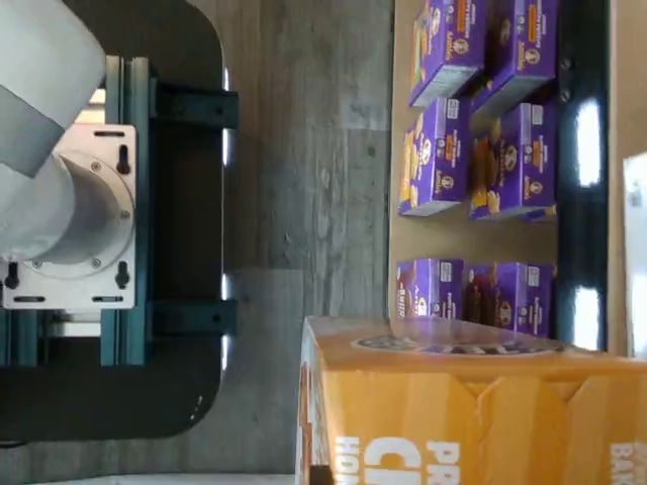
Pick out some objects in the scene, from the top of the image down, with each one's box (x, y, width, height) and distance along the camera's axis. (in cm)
1. purple snack box: [409, 0, 78, 107]; 81.1 cm
2. purple snack box: [472, 0, 86, 118]; 82.1 cm
3. purple snack box: [403, 98, 66, 118]; 80.3 cm
4. purple snack box: [487, 103, 69, 116]; 81.3 cm
5. purple snack box: [523, 205, 33, 17]; 90.8 cm
6. purple snack box: [396, 259, 67, 59]; 81.0 cm
7. purple snack box: [494, 263, 59, 74]; 80.5 cm

